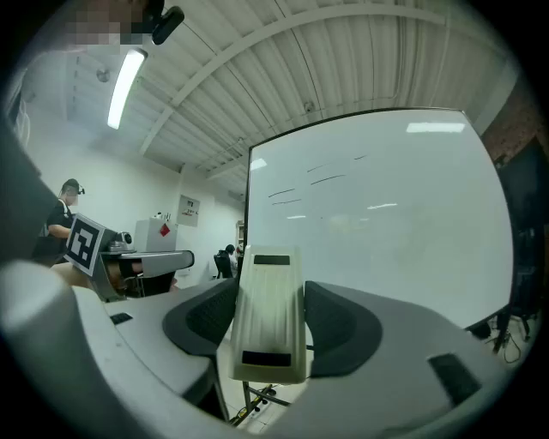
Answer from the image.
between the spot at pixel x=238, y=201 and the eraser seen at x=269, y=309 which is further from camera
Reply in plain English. The spot at pixel x=238, y=201 is the farther one.
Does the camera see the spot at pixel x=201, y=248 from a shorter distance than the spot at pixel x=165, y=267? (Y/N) N
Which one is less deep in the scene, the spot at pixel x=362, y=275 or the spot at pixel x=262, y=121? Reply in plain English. The spot at pixel x=362, y=275, by the look of it.
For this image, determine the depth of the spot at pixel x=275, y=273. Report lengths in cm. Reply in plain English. It's roughly 10.0 cm from the lens.
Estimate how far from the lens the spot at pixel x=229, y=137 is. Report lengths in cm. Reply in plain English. It's 158.8 cm away.
